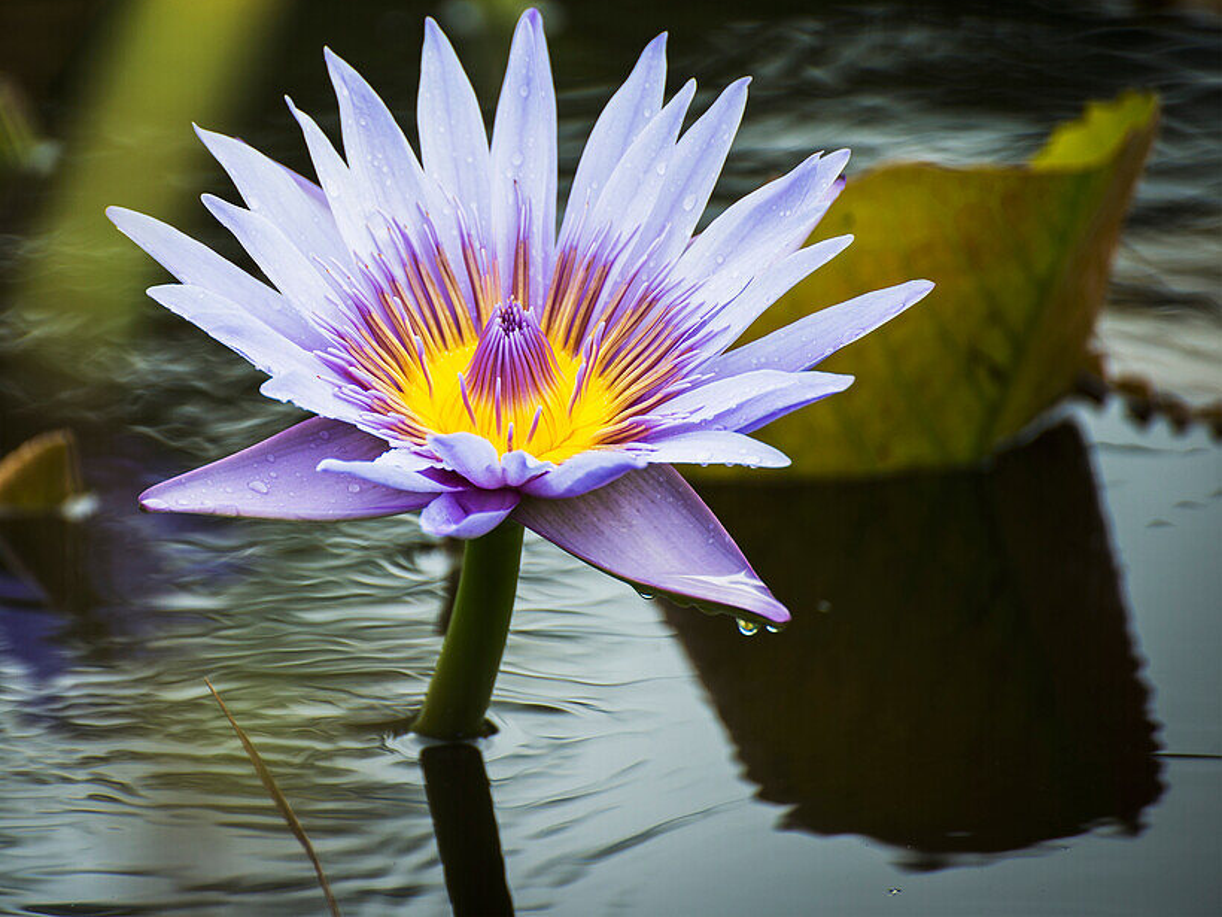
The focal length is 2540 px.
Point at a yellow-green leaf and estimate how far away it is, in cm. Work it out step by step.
Pixel: (976, 300)
Edge pixels: (806, 474), (1151, 94)
Size in pixels = √((1151 − 806)² + (474 − 94)²) = 513 px
Actual size ≈ 10.4 cm
Depth = focal length × actual size ÷ size in pixels = 2540 × 10.4 ÷ 513 = 51.5 cm
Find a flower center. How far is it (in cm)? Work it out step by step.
Pixel: (511, 389)
Edge pixels: (409, 375), (614, 410)
Size in pixels = √((614 − 409)² + (410 − 375)²) = 208 px
Actual size ≈ 3.2 cm
Depth = focal length × actual size ÷ size in pixels = 2540 × 3.2 ÷ 208 = 39.1 cm
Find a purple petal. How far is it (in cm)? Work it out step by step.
Pixel: (288, 480)
Edge pixels: (140, 497), (432, 497)
Size in pixels = 432 − 140 = 292 px
Actual size ≈ 4.3 cm
Depth = focal length × actual size ÷ size in pixels = 2540 × 4.3 ÷ 292 = 37.4 cm
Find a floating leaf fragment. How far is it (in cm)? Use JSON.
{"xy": [29, 482], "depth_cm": 50.8}
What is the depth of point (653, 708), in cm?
44.2
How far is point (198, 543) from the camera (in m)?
0.498
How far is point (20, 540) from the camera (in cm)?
49.9
